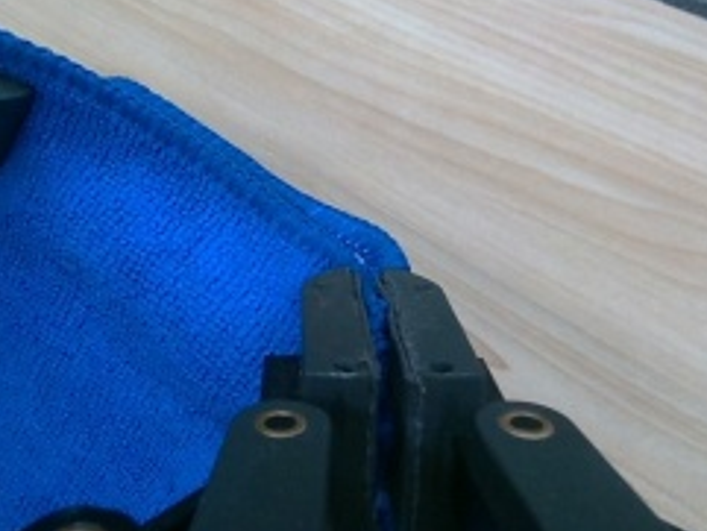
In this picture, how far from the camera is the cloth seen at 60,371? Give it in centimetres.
About 12.1 cm

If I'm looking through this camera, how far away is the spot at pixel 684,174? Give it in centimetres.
About 23.3 cm

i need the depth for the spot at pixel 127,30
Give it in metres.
About 0.270 m

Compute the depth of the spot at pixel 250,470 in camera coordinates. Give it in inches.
About 2.4 in

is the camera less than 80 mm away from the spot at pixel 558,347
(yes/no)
No

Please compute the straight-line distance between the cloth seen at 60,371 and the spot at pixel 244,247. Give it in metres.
About 0.048 m

